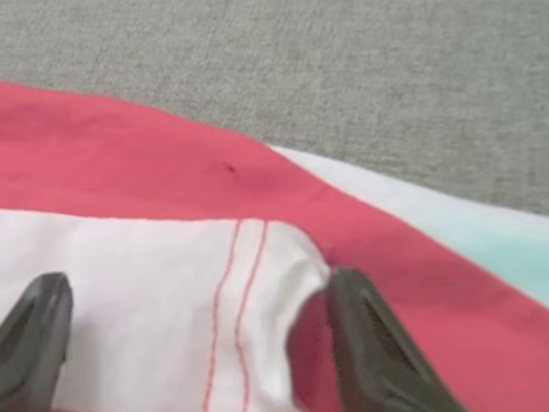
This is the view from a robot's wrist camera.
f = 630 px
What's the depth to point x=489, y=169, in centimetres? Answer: Somewhere near 14.7cm.
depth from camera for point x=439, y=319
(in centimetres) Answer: Its depth is about 12.1cm.
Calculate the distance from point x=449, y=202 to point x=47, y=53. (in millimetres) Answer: Approximately 138mm.
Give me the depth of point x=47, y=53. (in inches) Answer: About 8.0in.
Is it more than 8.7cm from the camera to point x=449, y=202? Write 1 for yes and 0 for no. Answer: 1
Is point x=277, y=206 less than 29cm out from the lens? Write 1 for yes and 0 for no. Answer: 1
